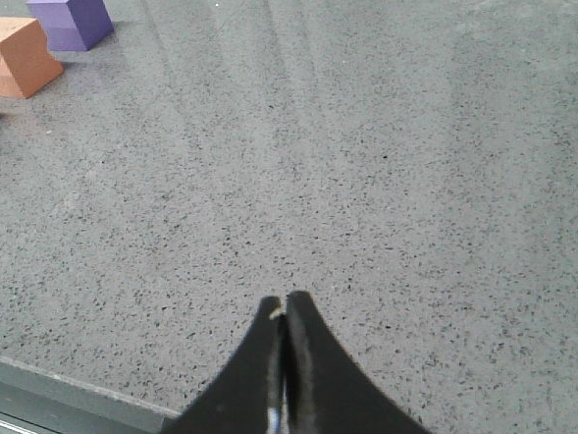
Q: How long would a straight line from the point at (435, 396) to the point at (106, 423) be? (Unit: mm) Say it as you would aloud.
A: one hundred ninety-nine millimetres
Q: What's the distance to the point at (106, 423) from the camera position? (Unit: mm) Say it as you would aloud.
A: three hundred millimetres
Q: What is the depth value of the point at (31, 92)? (Unit: mm) Say it as you would aloud.
A: five hundred ten millimetres
Q: Give the depth of the point at (78, 121) relative to the camera. (Unit: mm) Say it as you would aloud.
A: four hundred fifty-eight millimetres
Q: I'd like the distance from the camera to the point at (435, 396). (Unit: mm) Say it as you would aloud.
A: two hundred eighteen millimetres
